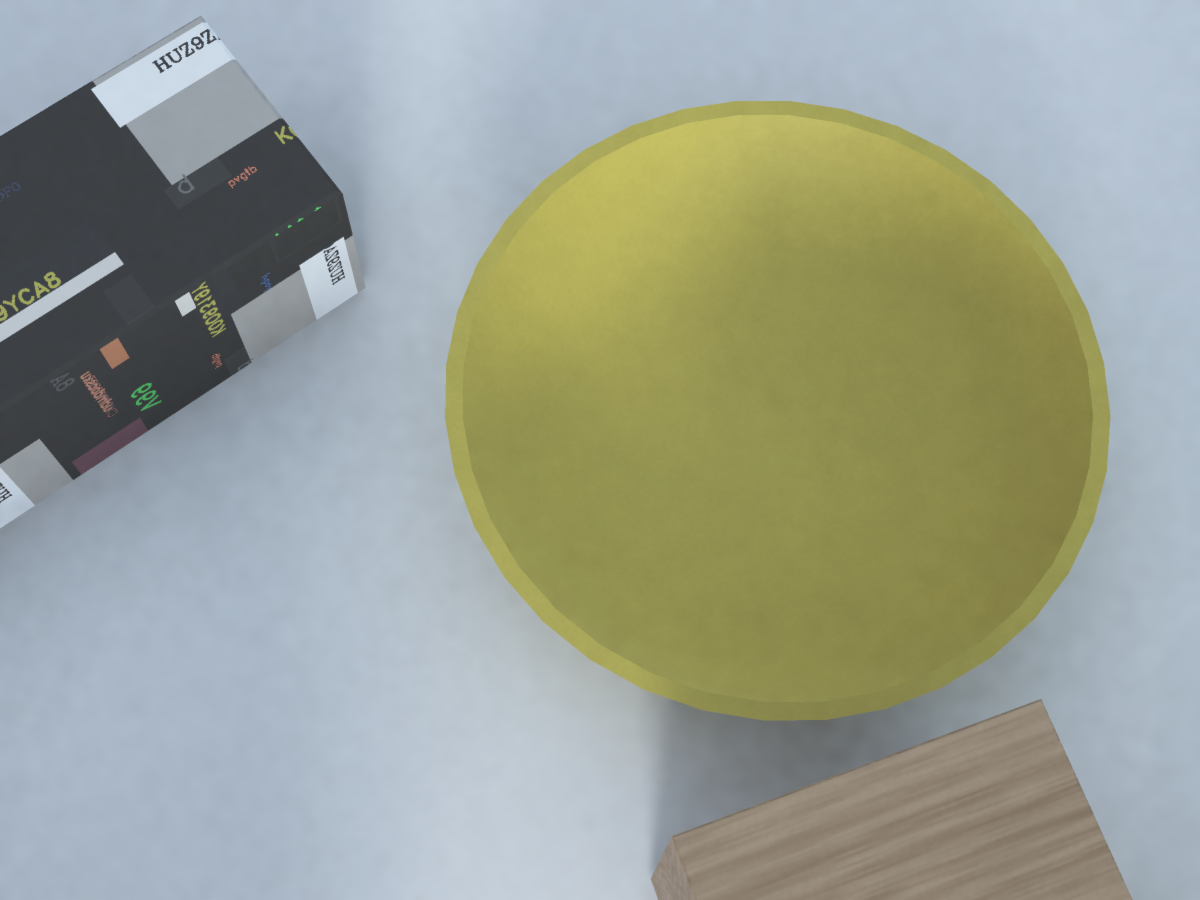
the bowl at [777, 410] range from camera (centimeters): 31.8
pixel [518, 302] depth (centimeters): 30.9
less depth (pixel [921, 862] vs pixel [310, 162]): pixel [921, 862]
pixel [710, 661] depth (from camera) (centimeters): 29.1
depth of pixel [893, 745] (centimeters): 30.1
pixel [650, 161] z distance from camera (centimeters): 31.6
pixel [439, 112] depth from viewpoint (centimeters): 34.2
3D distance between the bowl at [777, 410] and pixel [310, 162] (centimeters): 9.5
